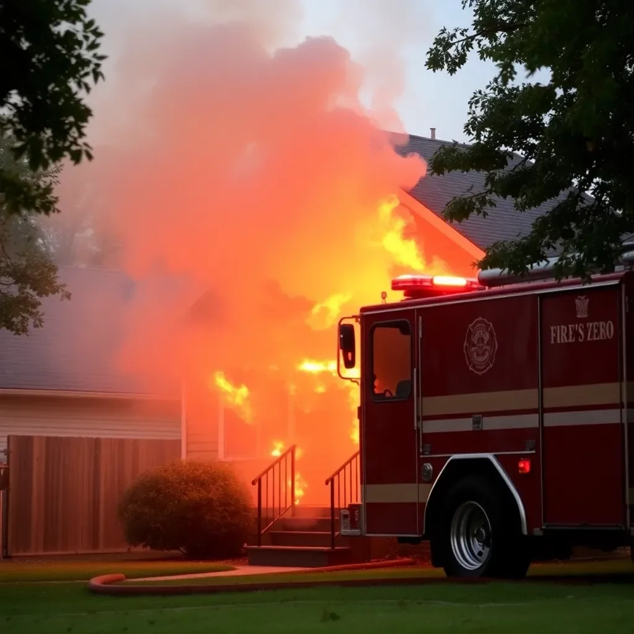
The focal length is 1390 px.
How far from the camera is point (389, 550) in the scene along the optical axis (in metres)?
18.2

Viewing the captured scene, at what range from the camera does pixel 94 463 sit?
76.7ft

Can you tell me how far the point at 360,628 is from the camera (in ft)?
27.9

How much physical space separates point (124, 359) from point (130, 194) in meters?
6.54

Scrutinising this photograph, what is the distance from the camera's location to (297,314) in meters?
21.1

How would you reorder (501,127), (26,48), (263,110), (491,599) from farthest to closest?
1. (263,110)
2. (501,127)
3. (491,599)
4. (26,48)

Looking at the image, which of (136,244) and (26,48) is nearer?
(26,48)

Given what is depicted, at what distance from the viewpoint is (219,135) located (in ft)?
69.6

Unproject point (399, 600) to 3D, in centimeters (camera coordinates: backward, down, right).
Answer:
(-1070, 218, 63)

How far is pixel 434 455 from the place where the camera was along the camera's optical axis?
44.7 feet

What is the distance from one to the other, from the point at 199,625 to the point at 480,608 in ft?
6.81

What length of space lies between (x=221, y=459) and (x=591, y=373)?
12591mm

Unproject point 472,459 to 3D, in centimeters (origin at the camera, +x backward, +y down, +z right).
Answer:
(-1329, 136, 148)

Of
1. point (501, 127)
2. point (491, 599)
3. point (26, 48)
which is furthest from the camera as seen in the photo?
point (501, 127)

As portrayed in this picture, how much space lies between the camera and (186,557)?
20.7m

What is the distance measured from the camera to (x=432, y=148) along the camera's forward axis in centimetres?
2528

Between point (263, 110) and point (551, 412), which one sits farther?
point (263, 110)

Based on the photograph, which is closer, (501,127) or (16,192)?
(16,192)

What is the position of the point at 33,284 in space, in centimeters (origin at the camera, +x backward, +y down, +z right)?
(-2147, -50, -436)

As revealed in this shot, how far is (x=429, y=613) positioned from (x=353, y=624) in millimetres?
845

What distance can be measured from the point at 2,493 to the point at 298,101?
7785 millimetres

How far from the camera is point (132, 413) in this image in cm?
2988

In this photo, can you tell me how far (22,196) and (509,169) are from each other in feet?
28.7
